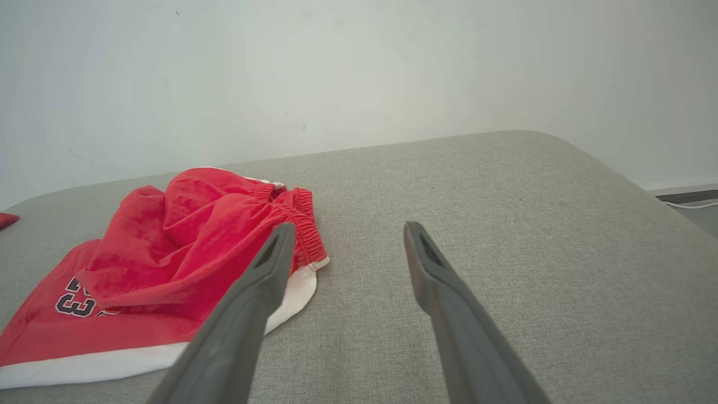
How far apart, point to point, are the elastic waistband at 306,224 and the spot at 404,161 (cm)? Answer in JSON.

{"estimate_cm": 21.2}

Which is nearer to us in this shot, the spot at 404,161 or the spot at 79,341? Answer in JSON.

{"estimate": "spot at 79,341"}

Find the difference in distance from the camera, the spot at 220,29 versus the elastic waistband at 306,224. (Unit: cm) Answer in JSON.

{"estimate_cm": 27.3}

